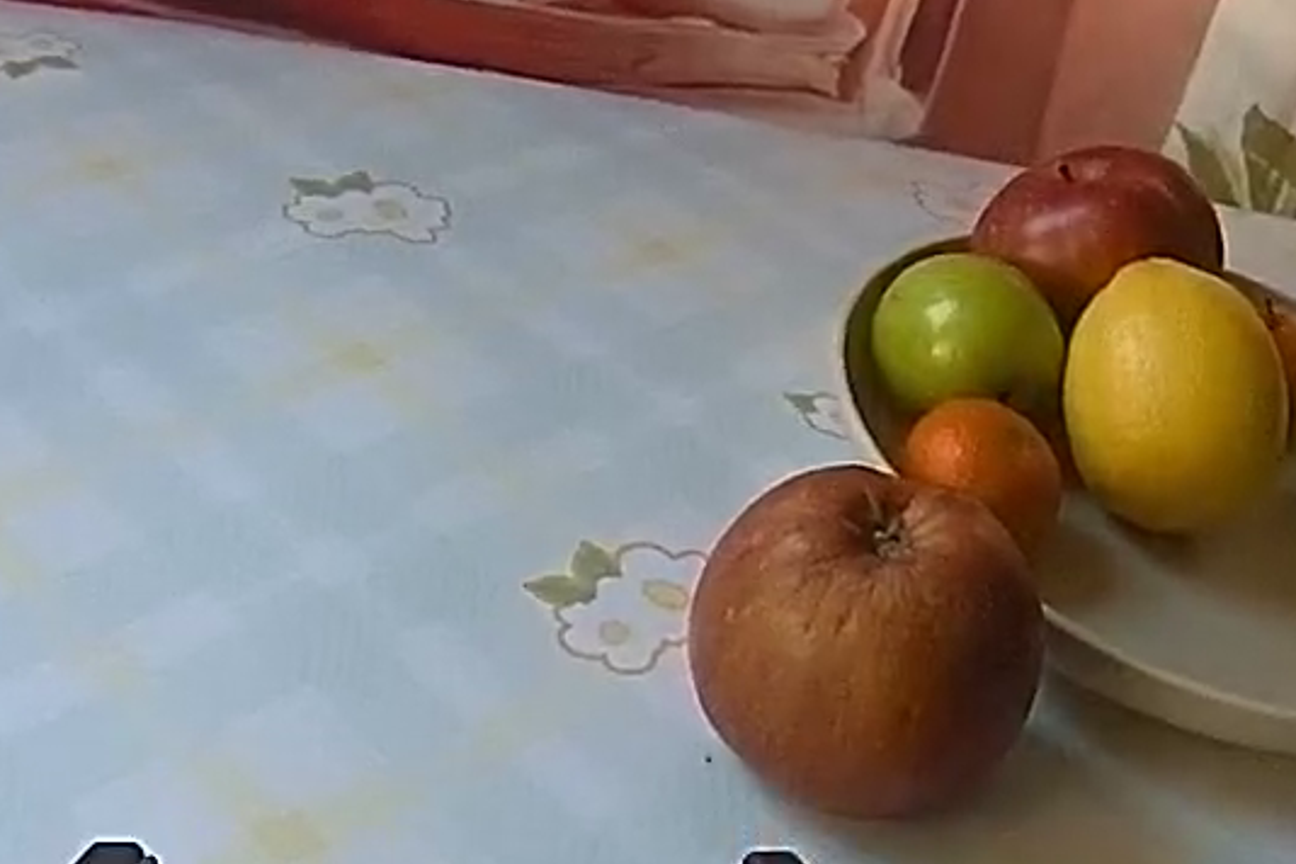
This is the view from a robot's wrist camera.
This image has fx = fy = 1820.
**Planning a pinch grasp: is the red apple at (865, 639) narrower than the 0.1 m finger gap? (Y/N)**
Y

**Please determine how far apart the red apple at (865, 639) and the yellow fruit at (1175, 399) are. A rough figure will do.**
Roughly 0.13 m

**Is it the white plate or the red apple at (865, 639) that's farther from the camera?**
The white plate

